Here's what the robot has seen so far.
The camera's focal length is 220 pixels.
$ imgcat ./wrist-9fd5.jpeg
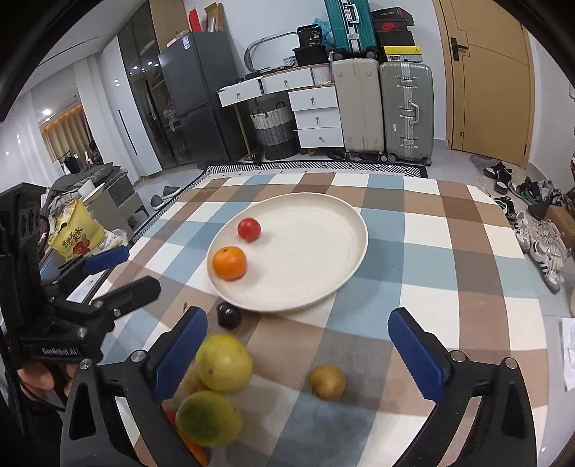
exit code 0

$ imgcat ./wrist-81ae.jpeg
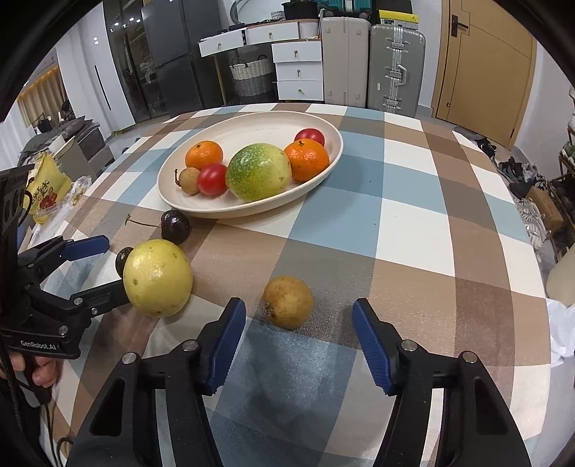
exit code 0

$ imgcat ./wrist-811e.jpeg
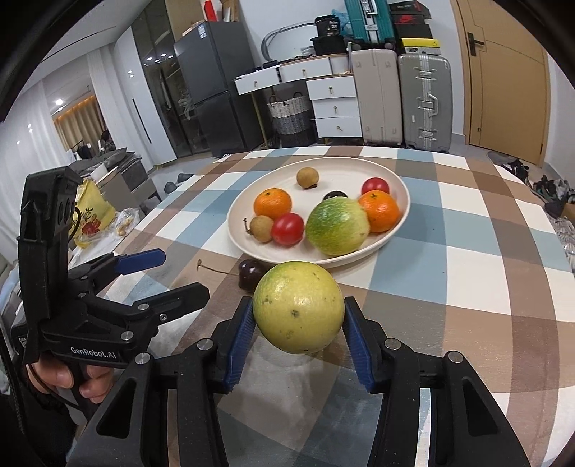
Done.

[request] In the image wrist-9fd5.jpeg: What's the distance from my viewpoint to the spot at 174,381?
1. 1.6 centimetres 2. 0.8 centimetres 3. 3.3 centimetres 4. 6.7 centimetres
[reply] 4
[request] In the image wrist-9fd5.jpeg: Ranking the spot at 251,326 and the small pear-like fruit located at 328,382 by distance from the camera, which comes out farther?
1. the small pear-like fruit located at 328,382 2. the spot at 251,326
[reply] 2
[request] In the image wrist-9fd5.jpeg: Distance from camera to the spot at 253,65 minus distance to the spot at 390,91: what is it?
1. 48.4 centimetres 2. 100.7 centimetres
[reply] 1
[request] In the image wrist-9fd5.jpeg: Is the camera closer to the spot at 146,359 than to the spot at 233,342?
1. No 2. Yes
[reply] 2
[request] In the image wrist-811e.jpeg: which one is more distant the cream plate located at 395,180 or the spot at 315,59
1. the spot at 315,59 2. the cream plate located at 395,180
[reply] 1
